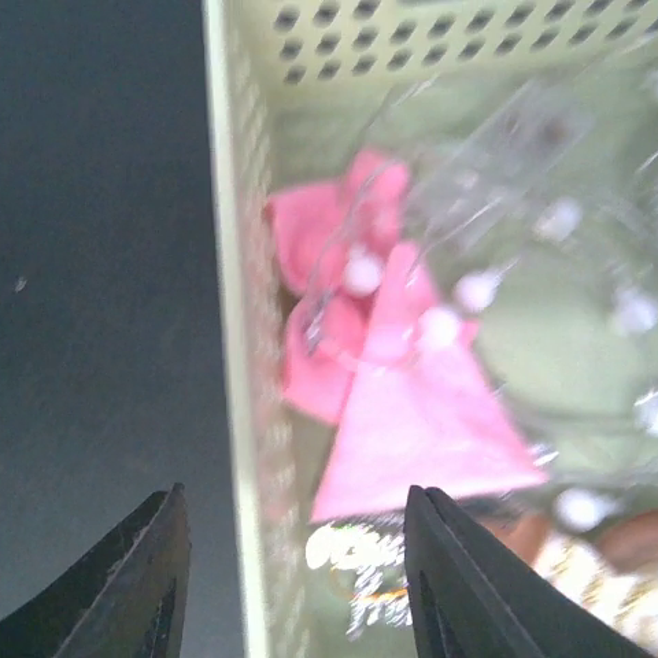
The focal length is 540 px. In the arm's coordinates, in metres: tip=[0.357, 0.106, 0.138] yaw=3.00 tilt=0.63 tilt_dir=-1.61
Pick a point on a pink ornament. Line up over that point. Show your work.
Pink ornament: pixel (410, 411)
Where the gripper would land: (318, 464)
Error right in the picture ≈ 0.036 m
Error up in the picture ≈ 0.021 m
Picture right, in the arm's axes = (cos(yaw), sin(yaw)) = (cos(3.00), sin(3.00)) = (-0.990, 0.141)
Picture up, in the arm's axes = (-sin(yaw), cos(yaw)) = (-0.141, -0.990)
Move = error right * picture right + error up * picture up = 0.036 * (-0.990, 0.141) + 0.021 * (-0.141, -0.990) = (-0.039, -0.016) m
Target = tip + move = (0.357, 0.106) + (-0.039, -0.016) = (0.318, 0.090) m
Distance to move = sqrt((-0.039)^2 + (-0.016)^2) = 0.042 m
Lined up to begin with (within 0.02 m)? 0.042 >= 0.02, so no
